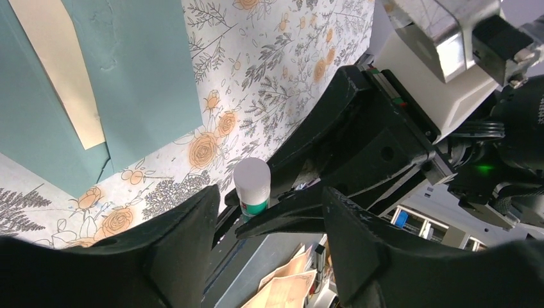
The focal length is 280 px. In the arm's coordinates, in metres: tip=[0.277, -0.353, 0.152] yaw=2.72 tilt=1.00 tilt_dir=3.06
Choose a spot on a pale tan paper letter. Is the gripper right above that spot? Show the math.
Pale tan paper letter: pixel (61, 70)
Where the gripper would land: (265, 189)
Gap right in the image ~ -0.028 m
Gap up in the image ~ 0.050 m
Image right, in the arm's axes = (cos(yaw), sin(yaw)) = (cos(2.72), sin(2.72)) = (-0.912, 0.409)
Image up, in the arm's axes = (-sin(yaw), cos(yaw)) = (-0.409, -0.912)
Move = gap right * image right + gap up * image up = -0.028 * (-0.912, 0.409) + 0.050 * (-0.409, -0.912) = (0.005, -0.057) m
Goal = tip + move = (0.277, -0.353) + (0.005, -0.057) = (0.282, -0.410) m
Distance to move = sqrt(0.005**2 + (-0.057)**2) = 0.057 m
Lined up (within 0.02 m)? 0.057 >= 0.02, so no
